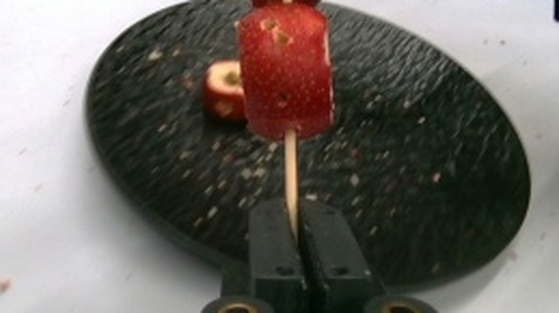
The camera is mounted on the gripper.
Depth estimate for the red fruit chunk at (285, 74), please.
It's about 8.6 centimeters away.
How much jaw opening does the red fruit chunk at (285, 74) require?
My estimate is 1.7 centimeters.
